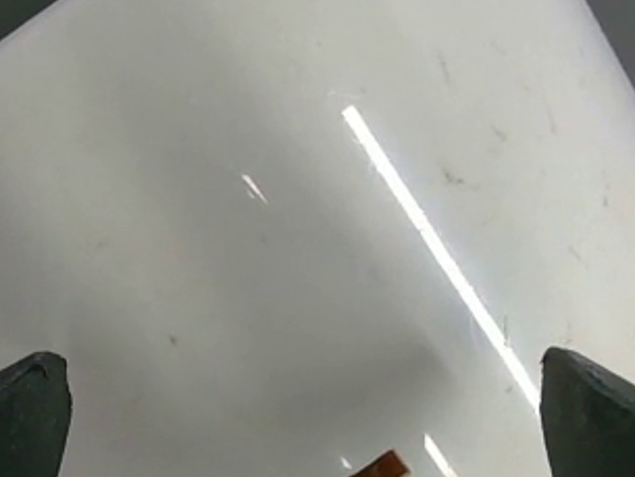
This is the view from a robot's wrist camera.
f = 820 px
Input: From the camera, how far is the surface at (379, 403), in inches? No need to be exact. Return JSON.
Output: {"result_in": 6}
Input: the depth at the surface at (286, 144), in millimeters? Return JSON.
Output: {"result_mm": 152}
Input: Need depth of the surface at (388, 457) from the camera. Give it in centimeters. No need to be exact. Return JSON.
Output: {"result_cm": 16}
